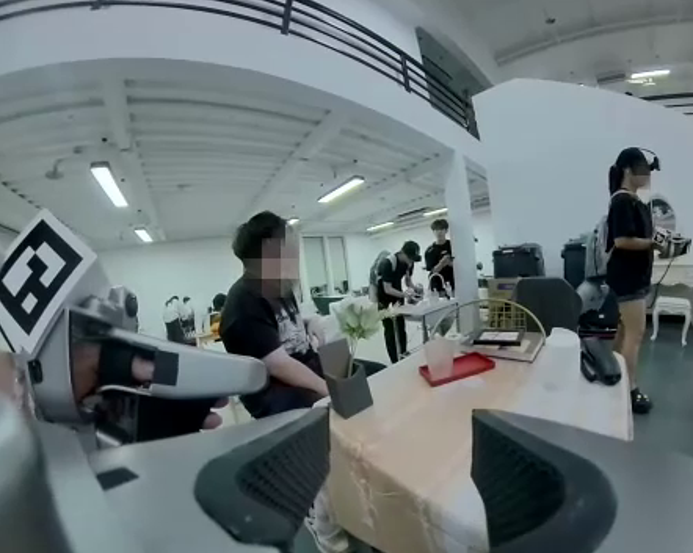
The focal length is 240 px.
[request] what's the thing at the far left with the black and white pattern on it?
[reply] a square fiducial marker
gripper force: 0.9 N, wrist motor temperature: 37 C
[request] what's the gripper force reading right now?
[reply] 0.9 N
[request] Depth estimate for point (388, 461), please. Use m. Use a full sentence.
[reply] The distance between the lens and point (388, 461) is 0.317 meters.
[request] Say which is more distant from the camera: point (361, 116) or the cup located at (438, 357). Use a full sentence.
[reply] Given point (361, 116) and the cup located at (438, 357), the farther one from the lens is point (361, 116).
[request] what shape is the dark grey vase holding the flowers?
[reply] it's boxy, with straight sides and a slanted, angular top.
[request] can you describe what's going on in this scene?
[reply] it's a big white indoor space with a balcony railing up top and strip lights on the ceiling. someone in a black t-shirt is sitting by a table with various items on it, and a few other people are standing around the room. the jaws of a gripper show at the bottom of the view.
